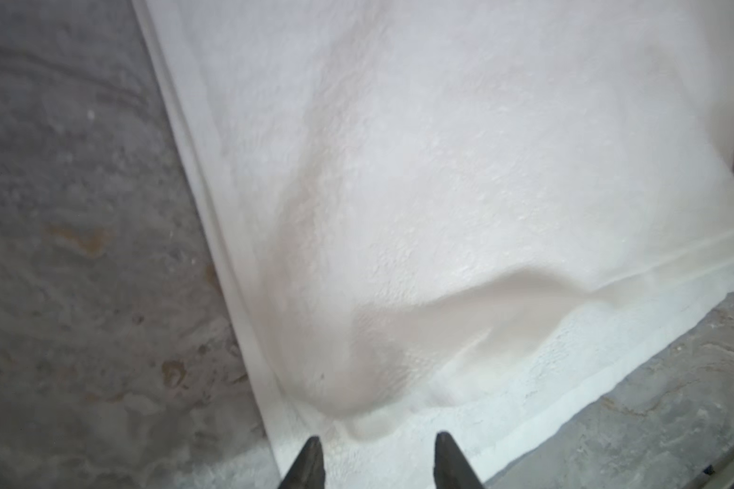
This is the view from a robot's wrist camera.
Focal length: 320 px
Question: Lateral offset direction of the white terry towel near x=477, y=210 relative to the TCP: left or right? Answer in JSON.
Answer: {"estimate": "right"}

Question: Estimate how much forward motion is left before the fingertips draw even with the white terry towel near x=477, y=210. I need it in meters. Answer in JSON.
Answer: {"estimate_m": 0.07}

